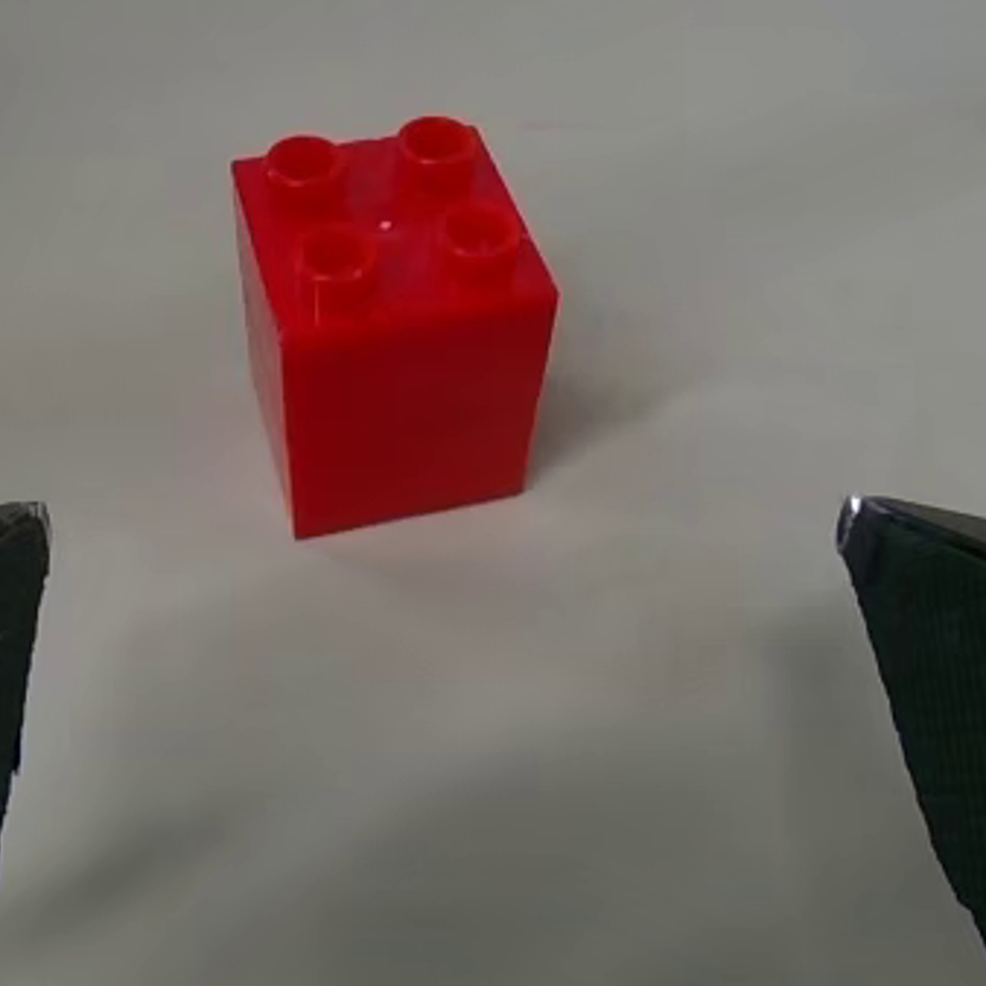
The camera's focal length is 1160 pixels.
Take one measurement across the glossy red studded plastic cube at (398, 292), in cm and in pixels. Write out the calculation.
True size ≈ 4.6 cm
Edge pixels: (373, 141), (435, 513)
Size in pixels = sqrt((435 - 373)^2 + (513 - 141)^2) = 377 px
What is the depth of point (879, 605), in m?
0.10
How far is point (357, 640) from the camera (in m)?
0.13
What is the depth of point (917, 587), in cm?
9.0
